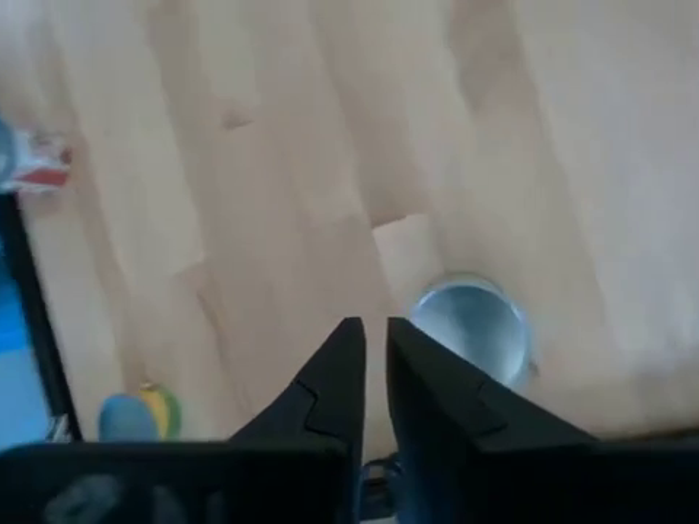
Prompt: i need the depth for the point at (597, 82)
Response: 328 millimeters.

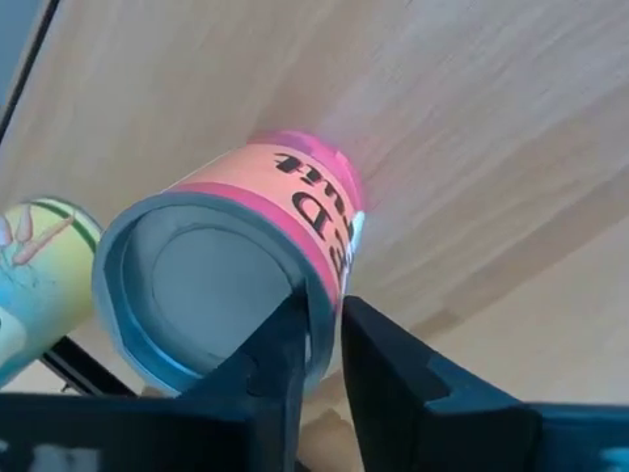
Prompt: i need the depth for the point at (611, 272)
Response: 210 millimeters.

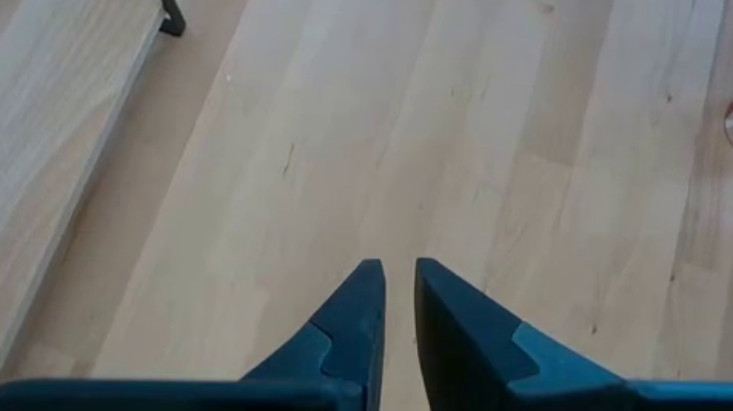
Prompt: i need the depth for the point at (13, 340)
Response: 324 millimeters.

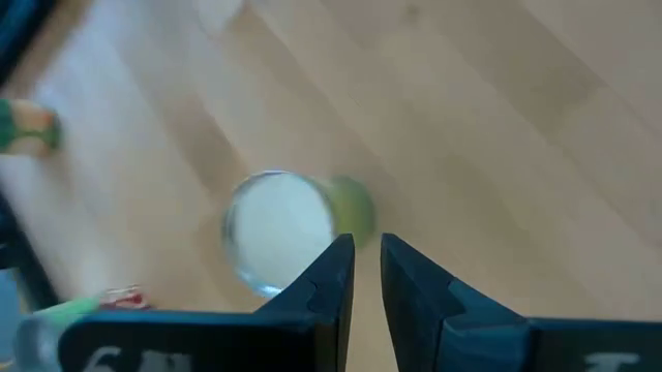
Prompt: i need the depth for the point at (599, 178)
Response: 208 millimeters.

